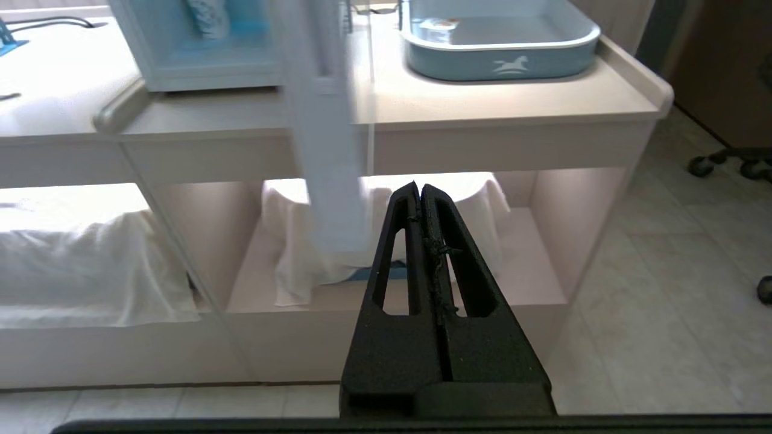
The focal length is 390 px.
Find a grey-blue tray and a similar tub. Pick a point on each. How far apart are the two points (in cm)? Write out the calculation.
Grey-blue tray: at (500, 57), depth ≈ 64.5 cm
Similar tub: at (438, 26), depth ≈ 69.4 cm
Offset in the image plane ≈ 12.4 cm
Depth offset = 69.4 - 64.5 = 4.9 cm
Total distance = sqrt(offset in the image plane^2 + depth offset^2) = sqrt(12.4^2 + 4.9^2) = 13.3 cm
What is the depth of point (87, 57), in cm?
86.5
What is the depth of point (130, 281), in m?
0.932
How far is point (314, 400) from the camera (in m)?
1.162
